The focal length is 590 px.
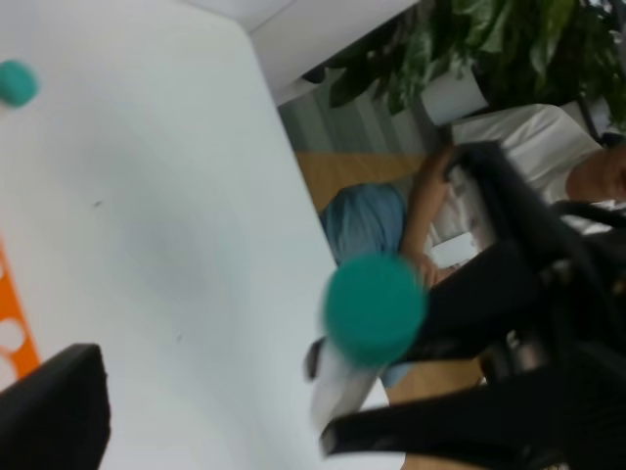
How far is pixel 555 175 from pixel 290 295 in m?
0.993

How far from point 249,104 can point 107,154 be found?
286 millimetres

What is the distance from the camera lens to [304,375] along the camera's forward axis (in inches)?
26.02

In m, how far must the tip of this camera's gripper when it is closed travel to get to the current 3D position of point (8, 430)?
0.061

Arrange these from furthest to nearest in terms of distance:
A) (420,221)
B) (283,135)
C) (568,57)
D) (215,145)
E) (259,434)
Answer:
(568,57) > (420,221) > (283,135) > (215,145) > (259,434)

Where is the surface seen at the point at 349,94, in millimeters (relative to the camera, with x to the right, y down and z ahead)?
(95, -441, 1822)

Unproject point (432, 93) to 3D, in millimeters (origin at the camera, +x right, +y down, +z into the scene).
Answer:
(768, -973, 4003)

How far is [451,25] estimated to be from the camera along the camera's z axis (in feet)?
4.971

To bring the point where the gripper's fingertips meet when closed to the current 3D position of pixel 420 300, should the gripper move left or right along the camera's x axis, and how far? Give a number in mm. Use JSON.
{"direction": "right", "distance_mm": 26}

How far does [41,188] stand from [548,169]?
1266mm

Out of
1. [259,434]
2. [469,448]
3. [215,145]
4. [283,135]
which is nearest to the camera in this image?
[469,448]

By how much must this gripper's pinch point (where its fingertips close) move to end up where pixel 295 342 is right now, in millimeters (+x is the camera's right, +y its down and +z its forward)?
(-29, 87, 546)

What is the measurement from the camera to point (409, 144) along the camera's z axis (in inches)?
151.55

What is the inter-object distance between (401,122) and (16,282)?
362.4 centimetres

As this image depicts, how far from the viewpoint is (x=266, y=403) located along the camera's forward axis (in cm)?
58.8

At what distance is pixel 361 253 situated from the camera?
1503 millimetres

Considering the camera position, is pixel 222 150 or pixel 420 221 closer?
pixel 222 150

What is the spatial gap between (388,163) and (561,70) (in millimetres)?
1257

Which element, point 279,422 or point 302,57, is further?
point 302,57

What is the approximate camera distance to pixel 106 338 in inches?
18.07

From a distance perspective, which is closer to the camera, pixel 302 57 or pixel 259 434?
pixel 259 434

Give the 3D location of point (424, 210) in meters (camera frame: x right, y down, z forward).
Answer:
(0.279, -0.074, 1.556)

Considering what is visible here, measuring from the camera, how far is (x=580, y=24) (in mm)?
3548

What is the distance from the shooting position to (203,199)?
0.622 metres

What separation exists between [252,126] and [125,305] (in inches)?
13.64

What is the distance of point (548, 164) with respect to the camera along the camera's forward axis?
1448 mm

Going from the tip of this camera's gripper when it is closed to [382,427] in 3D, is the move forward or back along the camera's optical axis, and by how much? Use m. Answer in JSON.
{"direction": "forward", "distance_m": 0.065}
